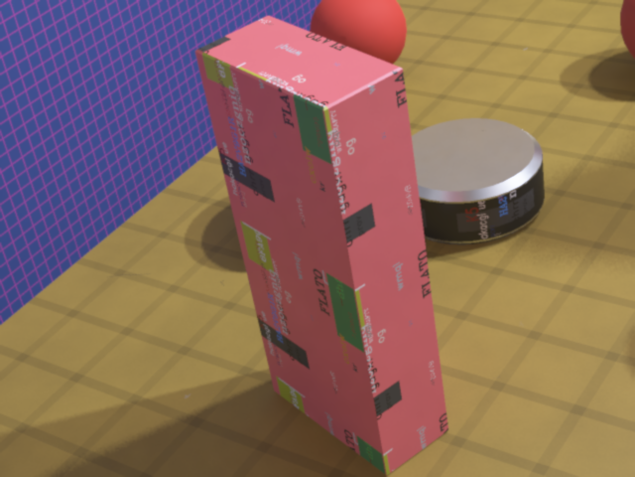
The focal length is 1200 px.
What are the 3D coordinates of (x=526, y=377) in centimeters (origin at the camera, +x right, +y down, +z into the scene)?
(9.8, 6.5, 56.3)

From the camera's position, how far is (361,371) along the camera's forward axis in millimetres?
496

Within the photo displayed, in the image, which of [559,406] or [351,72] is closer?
[351,72]

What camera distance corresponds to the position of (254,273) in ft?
1.757

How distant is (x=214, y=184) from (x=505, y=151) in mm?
190

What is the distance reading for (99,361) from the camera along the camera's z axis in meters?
0.623

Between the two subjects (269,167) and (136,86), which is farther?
(136,86)

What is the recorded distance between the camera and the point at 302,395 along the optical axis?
1.828 feet

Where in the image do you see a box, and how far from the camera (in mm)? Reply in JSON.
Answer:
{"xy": [330, 233], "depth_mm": 461}

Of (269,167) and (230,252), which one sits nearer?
(269,167)

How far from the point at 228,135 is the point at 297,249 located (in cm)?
5.4

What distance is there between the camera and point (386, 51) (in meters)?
0.806

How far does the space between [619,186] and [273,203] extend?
0.270 meters

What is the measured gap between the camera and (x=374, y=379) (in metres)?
0.495

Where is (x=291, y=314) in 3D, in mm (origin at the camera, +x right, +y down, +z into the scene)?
(-11, 33, 525)

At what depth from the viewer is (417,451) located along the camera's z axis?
53.2 cm

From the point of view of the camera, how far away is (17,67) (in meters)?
0.852

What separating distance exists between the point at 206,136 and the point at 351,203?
0.614m
